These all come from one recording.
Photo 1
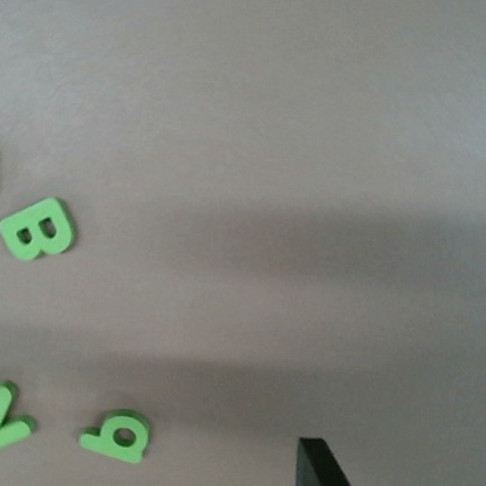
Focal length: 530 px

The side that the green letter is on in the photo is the left.
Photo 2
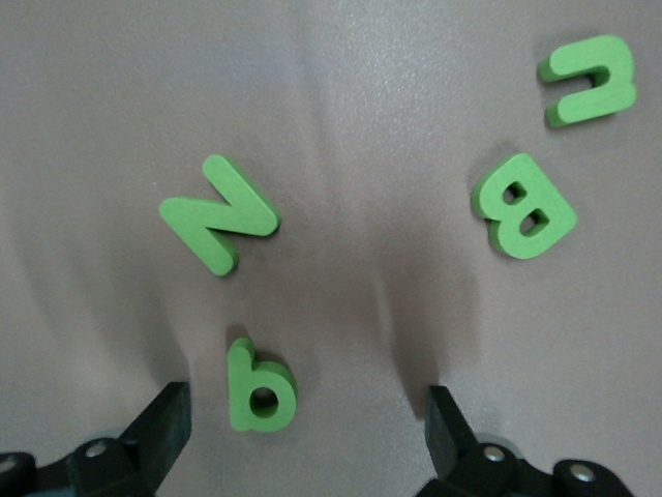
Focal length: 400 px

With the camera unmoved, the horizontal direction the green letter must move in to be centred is left.
